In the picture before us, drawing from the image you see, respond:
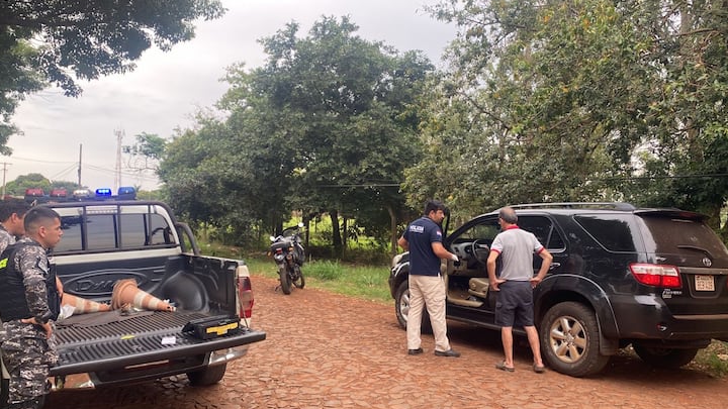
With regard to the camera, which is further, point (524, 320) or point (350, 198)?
point (350, 198)

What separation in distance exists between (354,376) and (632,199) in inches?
239

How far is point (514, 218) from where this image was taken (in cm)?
572

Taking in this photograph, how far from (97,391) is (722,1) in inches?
333

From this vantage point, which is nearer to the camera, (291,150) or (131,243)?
(131,243)

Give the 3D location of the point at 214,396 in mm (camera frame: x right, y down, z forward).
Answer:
(-1283, 1652, 4642)

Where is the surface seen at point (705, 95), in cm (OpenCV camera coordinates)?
(389, -124, 621)

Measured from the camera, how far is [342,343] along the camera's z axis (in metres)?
6.61

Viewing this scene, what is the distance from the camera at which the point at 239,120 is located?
22187mm

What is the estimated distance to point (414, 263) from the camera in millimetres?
6183

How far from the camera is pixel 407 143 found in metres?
17.3

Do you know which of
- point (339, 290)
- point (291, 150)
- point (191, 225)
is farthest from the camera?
point (191, 225)

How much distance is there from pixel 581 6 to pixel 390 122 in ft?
28.4

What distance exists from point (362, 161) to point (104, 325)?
1275cm

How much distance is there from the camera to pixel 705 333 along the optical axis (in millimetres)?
4984

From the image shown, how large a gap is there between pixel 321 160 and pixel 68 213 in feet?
40.8

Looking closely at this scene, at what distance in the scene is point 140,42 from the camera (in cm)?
1332

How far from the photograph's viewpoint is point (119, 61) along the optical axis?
13.8 m

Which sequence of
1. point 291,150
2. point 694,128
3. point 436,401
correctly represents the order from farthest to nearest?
point 291,150 > point 694,128 > point 436,401

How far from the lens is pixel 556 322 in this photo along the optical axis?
5.57m

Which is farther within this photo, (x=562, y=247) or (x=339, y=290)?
(x=339, y=290)

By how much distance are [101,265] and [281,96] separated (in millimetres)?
14051

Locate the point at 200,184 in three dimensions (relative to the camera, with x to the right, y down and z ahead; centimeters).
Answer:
(-574, -71, 1892)
